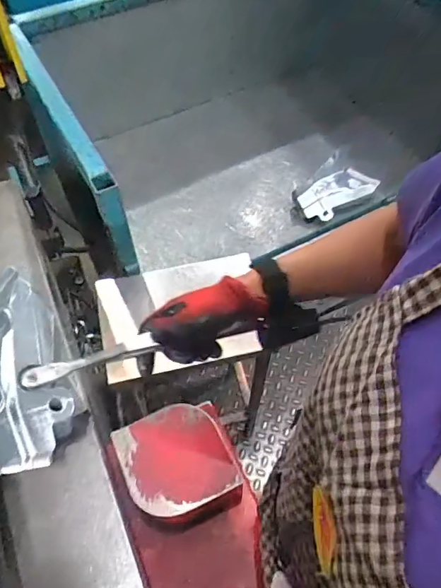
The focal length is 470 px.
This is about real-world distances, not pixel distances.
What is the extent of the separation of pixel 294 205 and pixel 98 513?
38.35 inches

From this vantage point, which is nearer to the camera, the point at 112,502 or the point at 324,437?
the point at 324,437

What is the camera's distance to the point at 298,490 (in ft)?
1.176

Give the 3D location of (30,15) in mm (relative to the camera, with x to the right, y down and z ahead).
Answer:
(-532, -779, 1316)

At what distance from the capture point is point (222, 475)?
536mm

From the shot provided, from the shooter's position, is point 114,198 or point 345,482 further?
point 114,198

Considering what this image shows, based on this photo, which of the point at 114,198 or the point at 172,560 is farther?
the point at 114,198

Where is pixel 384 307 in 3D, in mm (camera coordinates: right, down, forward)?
(103, 8, 293)

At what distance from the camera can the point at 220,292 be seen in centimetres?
50.3

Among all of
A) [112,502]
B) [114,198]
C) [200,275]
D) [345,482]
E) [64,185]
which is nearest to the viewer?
[345,482]

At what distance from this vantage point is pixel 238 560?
0.562 meters

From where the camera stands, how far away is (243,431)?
136.9 cm

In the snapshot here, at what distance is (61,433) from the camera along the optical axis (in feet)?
1.864

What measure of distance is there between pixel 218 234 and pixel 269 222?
0.146 meters

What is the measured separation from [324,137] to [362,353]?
4.922 feet

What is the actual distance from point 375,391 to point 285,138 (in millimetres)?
2310

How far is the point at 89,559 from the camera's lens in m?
0.519

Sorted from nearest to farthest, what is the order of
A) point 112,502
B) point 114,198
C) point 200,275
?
point 112,502 → point 114,198 → point 200,275

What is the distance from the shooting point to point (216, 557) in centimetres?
56.2

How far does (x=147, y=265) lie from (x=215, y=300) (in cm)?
74.5

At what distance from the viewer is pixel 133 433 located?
0.559 meters

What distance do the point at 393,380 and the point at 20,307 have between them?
440 mm

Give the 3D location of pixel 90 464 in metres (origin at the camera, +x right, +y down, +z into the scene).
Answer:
(-0.156, 0.205, 0.563)
